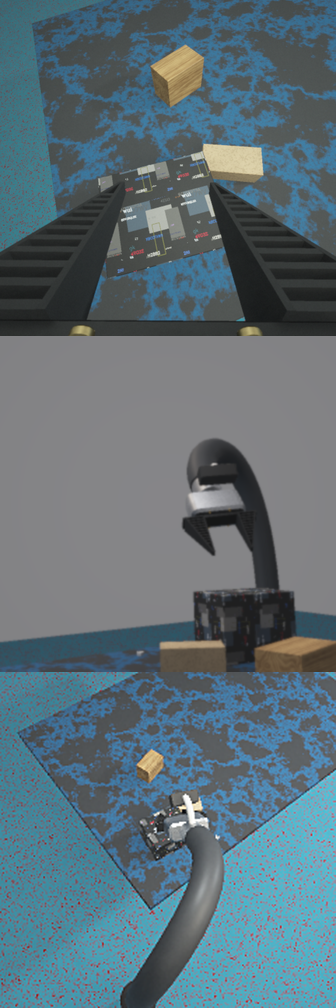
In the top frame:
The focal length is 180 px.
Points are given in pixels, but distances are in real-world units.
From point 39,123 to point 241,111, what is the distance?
4.558ft

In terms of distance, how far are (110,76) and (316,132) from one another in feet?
1.35

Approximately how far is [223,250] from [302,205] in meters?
0.13

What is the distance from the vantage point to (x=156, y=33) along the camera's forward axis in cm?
43.0

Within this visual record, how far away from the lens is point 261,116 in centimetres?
31.6

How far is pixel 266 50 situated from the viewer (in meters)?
0.38

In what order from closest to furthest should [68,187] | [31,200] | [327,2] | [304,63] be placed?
[68,187] → [304,63] → [327,2] → [31,200]

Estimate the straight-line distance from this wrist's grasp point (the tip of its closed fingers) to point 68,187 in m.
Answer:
0.24

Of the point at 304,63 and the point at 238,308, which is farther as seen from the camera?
the point at 304,63

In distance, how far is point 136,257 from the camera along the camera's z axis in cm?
15.9

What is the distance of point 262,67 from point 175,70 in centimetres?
19.9

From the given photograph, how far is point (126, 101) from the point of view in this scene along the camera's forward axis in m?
0.35

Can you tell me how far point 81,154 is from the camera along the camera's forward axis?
31.6 cm

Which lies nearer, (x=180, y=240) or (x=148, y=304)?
(x=180, y=240)

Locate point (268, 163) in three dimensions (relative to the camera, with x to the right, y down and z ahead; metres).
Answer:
(0.162, -0.007, 0.281)

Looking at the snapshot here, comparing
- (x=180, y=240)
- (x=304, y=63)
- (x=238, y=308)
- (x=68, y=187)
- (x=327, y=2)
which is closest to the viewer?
(x=180, y=240)

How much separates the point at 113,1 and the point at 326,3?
548 mm

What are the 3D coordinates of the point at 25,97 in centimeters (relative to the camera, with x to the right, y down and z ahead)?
(-109.2, -54.3, 133.9)

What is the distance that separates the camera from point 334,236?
23.5cm

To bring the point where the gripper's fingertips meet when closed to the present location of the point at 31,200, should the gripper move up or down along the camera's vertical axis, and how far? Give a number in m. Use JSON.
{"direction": "down", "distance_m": 0.175}

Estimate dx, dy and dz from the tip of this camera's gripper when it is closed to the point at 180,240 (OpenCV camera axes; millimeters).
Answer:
(12, 53, 43)

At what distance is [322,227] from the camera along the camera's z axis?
9.46 inches

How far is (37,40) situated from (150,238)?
1.942ft

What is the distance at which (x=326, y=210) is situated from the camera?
0.25 metres

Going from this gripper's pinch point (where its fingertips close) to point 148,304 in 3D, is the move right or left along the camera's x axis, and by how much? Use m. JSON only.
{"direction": "left", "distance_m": 0.024}

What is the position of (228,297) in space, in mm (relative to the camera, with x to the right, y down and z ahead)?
(76, 162, 219)

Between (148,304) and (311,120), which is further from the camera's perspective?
(311,120)
